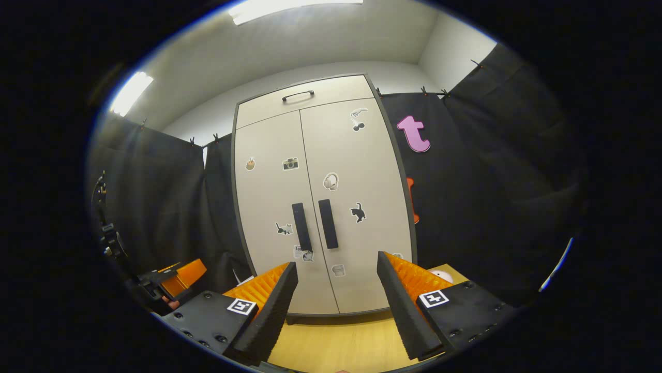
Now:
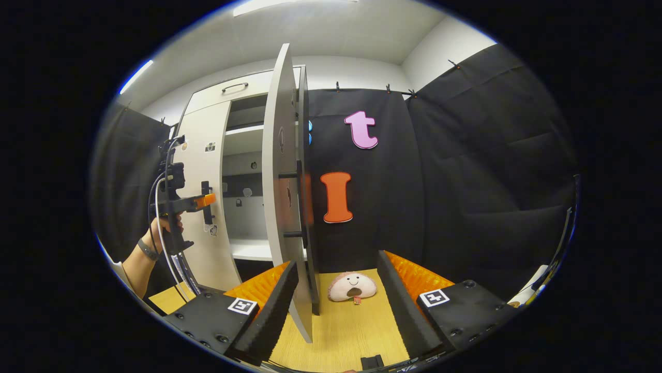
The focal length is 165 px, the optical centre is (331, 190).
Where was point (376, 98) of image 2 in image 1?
[417, 101]
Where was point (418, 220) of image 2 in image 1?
[474, 214]
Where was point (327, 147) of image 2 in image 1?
hidden
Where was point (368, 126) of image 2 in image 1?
[419, 130]
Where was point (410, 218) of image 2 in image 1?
[468, 213]
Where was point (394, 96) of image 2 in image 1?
[431, 97]
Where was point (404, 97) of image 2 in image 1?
[439, 98]
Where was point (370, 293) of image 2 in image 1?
hidden
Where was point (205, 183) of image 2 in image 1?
[297, 206]
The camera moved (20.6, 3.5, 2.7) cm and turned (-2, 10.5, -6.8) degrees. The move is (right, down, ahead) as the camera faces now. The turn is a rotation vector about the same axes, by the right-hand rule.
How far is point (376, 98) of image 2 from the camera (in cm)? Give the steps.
Same point in image 1: (417, 101)
Lens distortion: too large to triangulate
Depth by eye ≈ 93.4 cm
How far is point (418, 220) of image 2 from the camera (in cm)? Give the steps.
Same point in image 1: (474, 214)
Lens distortion: too large to triangulate
Depth by eye ≈ 85.1 cm
